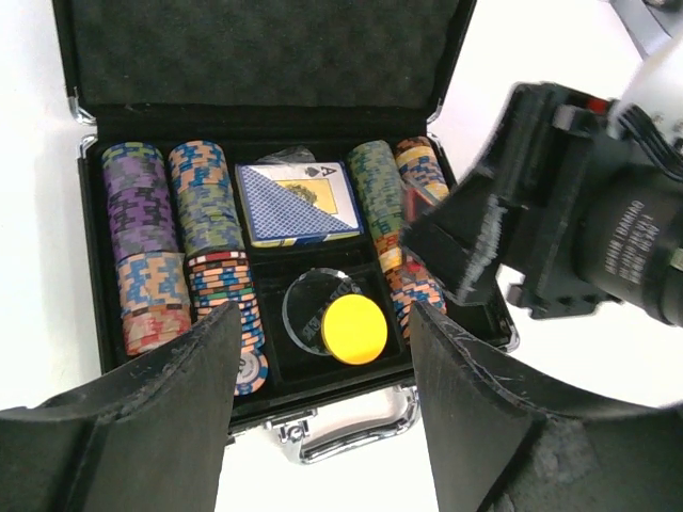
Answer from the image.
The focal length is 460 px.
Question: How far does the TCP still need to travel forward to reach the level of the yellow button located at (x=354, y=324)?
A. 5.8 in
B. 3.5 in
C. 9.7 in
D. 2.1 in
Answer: B

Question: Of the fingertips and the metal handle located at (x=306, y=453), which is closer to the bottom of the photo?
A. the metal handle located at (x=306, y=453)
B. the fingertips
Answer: A

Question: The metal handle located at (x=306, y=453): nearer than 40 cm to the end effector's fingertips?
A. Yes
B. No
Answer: A

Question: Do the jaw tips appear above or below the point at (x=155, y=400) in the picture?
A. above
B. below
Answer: A

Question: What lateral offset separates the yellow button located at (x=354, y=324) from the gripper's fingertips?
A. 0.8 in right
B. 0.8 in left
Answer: A

